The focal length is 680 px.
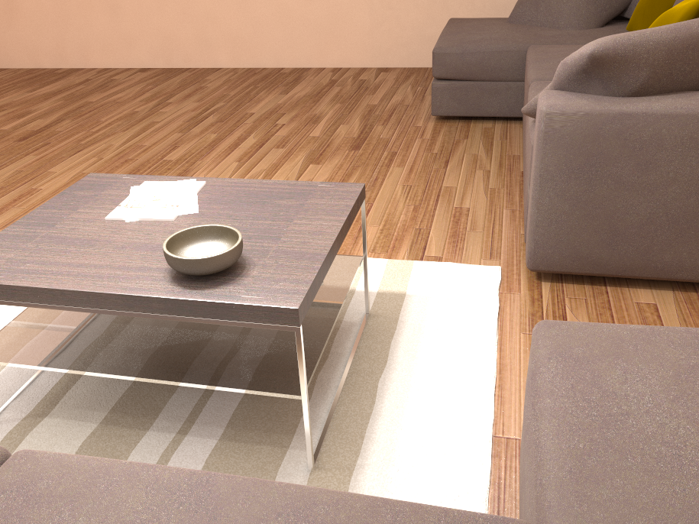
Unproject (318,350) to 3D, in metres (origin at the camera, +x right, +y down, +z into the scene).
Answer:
(-0.09, 0.27, 2.03)

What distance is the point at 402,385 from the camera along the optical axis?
2.29 meters

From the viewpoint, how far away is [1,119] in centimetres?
561

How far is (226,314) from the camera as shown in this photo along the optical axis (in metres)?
1.75

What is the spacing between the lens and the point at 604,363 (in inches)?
57.1

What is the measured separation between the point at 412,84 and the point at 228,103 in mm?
1629

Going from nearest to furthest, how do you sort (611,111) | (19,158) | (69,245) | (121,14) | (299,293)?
(299,293)
(69,245)
(611,111)
(19,158)
(121,14)

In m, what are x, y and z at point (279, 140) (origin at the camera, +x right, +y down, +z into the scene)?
(-0.49, -0.86, 4.76)

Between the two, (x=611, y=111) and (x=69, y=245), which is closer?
(x=69, y=245)

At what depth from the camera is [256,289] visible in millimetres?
1788

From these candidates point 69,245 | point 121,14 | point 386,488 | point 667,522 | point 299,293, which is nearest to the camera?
point 667,522

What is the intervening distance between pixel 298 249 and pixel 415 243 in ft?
4.38

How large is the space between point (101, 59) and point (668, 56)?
634cm

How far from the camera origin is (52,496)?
1181mm

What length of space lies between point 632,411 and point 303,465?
1.00 meters

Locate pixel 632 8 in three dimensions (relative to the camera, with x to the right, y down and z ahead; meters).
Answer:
(2.04, -1.82, 4.89)

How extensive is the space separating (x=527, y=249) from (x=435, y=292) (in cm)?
42

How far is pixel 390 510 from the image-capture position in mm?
1133

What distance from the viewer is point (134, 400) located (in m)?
2.27

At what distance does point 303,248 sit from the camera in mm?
1989

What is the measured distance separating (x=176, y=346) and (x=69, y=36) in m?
6.33

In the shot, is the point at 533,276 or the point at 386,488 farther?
the point at 533,276
